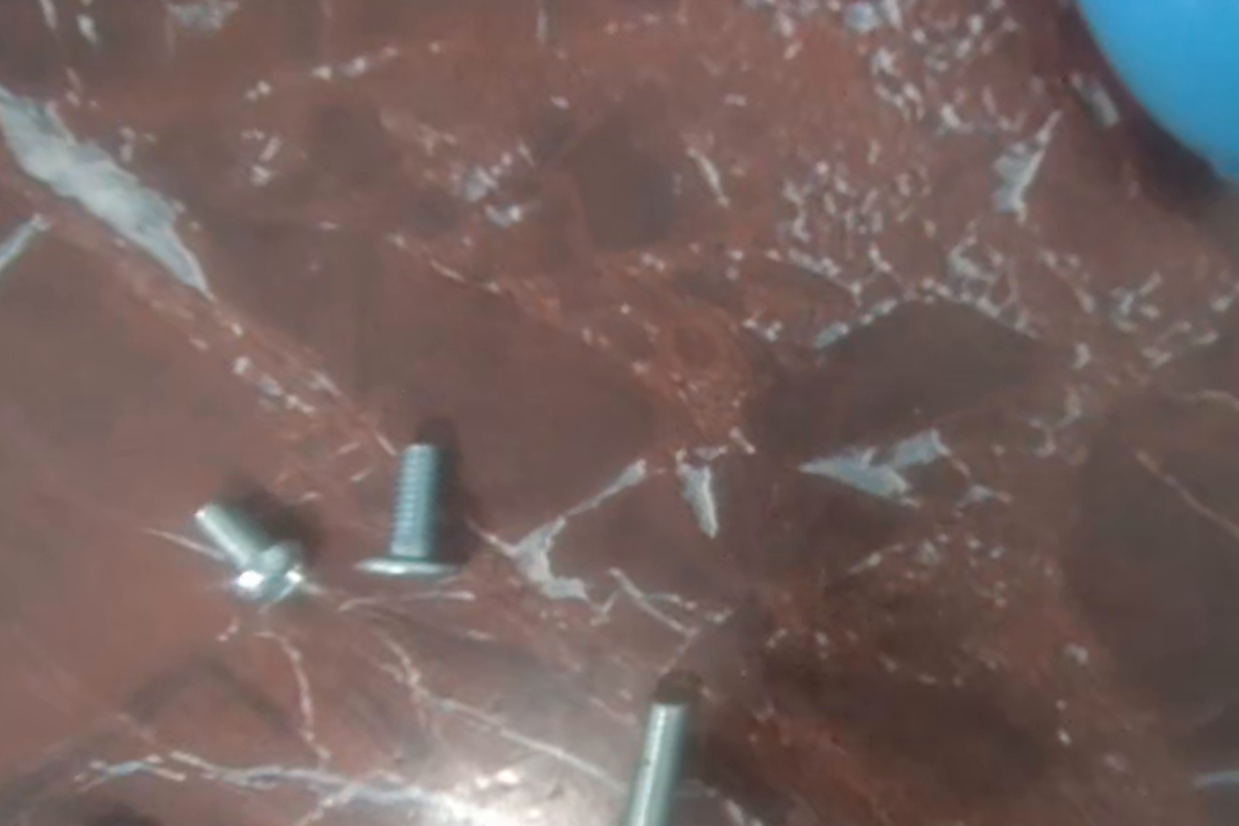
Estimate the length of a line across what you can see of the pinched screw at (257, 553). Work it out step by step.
Real size ≈ 1.3 cm
Edge pixels: (229, 502), (283, 598)
Size in pixels = √((283 - 229)² + (598 - 502)²) = 110 px
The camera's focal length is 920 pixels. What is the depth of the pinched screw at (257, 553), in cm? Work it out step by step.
Depth = focal length · real size / size in pixels = 920 · 1.3 / 110 = 10.9 cm
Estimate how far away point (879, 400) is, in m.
0.110
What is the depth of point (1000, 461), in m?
0.109
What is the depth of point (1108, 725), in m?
0.111
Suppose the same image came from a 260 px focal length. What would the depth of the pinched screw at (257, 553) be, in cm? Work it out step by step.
Depth = focal length · real size / size in pixels = 260 · 1.3 / 110 = 3.1 cm
